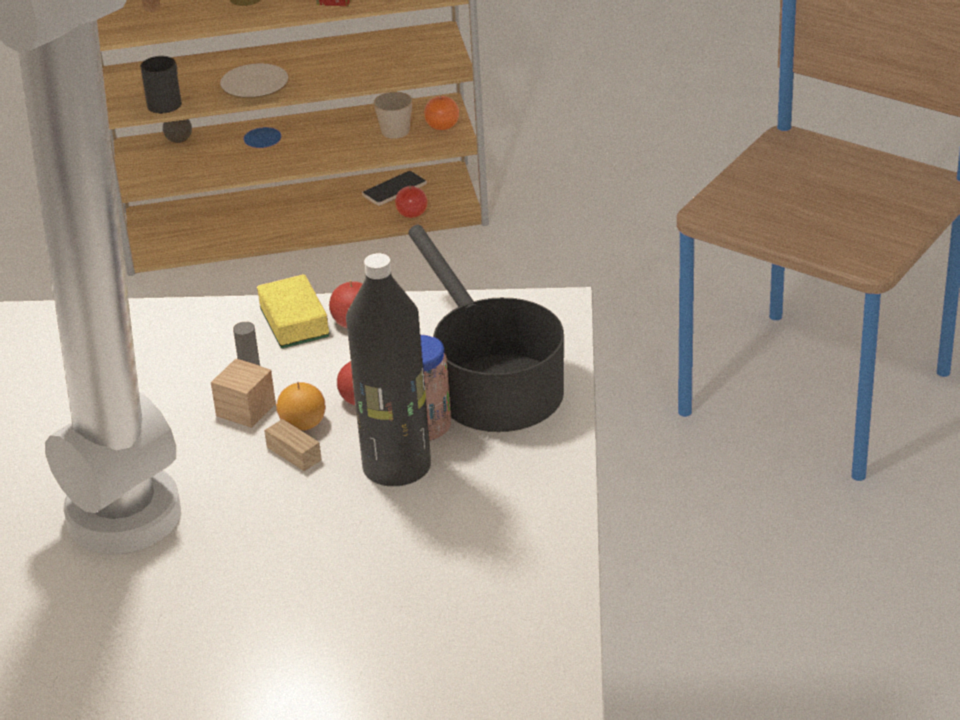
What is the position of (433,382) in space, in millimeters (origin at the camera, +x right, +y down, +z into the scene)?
(-58, 28, 2582)

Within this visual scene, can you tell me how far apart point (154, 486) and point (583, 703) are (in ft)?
2.06

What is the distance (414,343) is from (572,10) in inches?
125.43

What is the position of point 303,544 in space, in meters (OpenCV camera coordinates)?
(-0.214, 0.224, 2.493)

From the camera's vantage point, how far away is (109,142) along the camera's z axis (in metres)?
2.19

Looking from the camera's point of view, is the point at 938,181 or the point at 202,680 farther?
the point at 938,181

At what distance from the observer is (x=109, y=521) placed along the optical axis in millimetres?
2491

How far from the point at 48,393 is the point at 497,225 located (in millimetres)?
2039

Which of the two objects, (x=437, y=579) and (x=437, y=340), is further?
(x=437, y=340)

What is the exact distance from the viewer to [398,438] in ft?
8.29

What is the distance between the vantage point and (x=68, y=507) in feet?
8.26

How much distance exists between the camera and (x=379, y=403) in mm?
2494

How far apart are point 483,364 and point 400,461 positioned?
26.4 centimetres

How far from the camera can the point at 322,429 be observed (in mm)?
2671

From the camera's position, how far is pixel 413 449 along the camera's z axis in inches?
100.25

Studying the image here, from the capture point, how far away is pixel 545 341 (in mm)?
2729

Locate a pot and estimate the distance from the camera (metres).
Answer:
(497, 349), 2.770 metres

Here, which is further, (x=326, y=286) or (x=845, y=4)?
(x=326, y=286)
